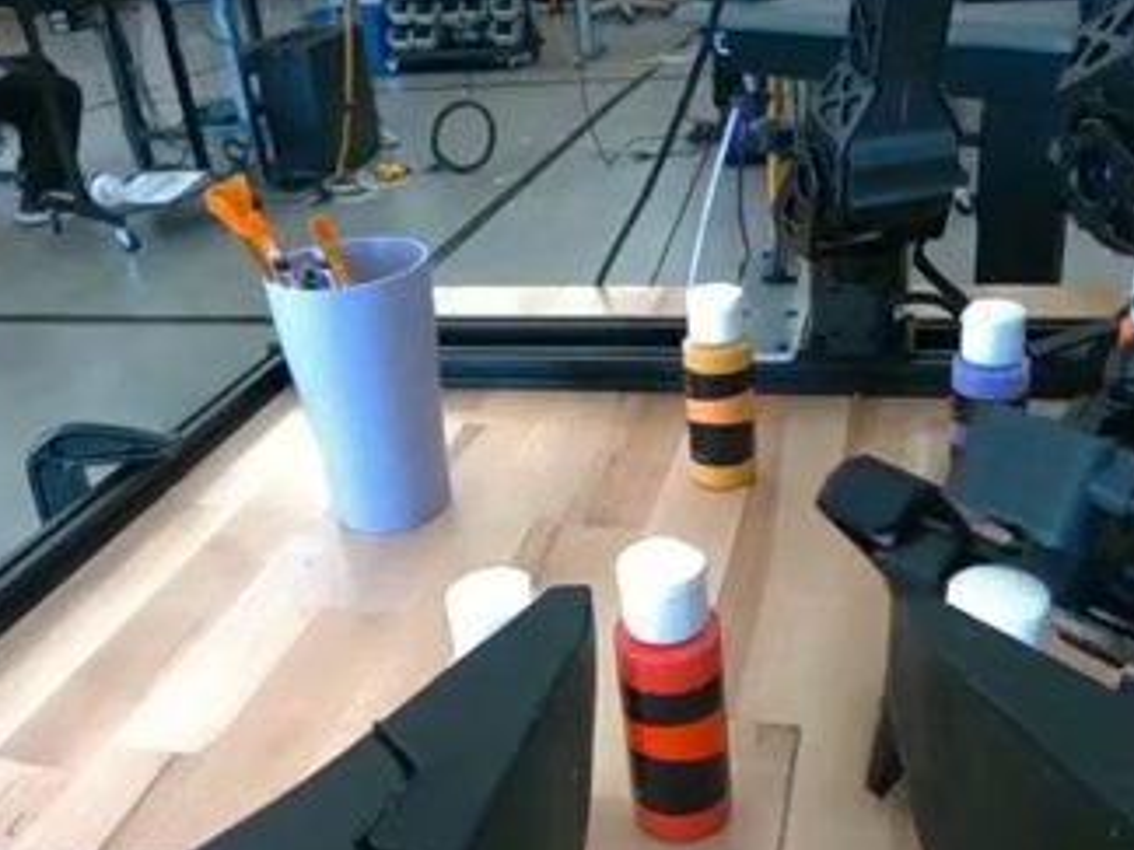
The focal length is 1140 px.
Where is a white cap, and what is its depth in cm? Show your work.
Pixel: (656, 568)
Edge pixels: (659, 536), (666, 645)
Size in the image = sqrt((666 - 659)^2 + (645 - 536)^2) = 109 px
Physical size: about 3.2 cm
Depth = focal length * physical size / size in the image = 1140 * 3.2 / 109 = 33.5 cm
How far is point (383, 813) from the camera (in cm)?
6.5
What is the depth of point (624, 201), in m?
4.03
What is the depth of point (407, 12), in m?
5.45
